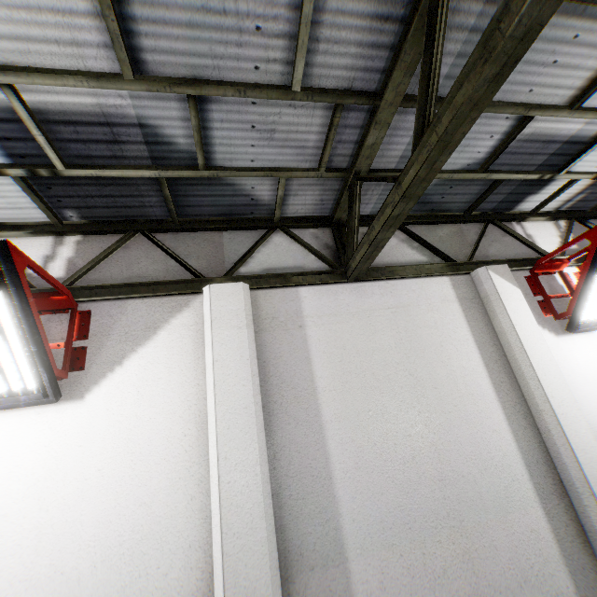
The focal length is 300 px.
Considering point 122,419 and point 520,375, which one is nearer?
point 122,419

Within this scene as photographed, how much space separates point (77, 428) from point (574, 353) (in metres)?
6.42

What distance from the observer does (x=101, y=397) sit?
3.15 meters

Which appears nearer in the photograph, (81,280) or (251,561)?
(251,561)

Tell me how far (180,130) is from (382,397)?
373 centimetres

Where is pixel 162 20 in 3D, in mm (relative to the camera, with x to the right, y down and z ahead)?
(-1019, -2090, 2240)

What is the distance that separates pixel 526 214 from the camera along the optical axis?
216 inches

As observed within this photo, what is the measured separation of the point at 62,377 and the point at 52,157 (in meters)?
2.24

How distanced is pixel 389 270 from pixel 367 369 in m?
1.57

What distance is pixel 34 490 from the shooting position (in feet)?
9.04

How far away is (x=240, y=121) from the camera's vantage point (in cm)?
306

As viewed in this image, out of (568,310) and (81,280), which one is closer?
(81,280)

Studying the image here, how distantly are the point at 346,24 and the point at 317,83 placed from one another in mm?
486

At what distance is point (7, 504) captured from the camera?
269 cm

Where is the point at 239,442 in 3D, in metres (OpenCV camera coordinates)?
(-0.59, 1.44, 2.98)

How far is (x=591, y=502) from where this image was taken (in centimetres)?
332

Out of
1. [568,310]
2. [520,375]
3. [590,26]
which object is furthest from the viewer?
[568,310]

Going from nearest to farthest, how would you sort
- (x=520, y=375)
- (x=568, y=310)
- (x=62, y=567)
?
(x=62, y=567) < (x=520, y=375) < (x=568, y=310)

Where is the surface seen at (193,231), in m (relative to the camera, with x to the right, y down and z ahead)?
(-1.49, -0.95, 4.24)

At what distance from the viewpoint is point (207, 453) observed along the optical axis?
122 inches

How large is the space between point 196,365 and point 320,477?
183cm

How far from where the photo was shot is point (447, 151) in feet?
7.61

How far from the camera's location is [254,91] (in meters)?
2.74
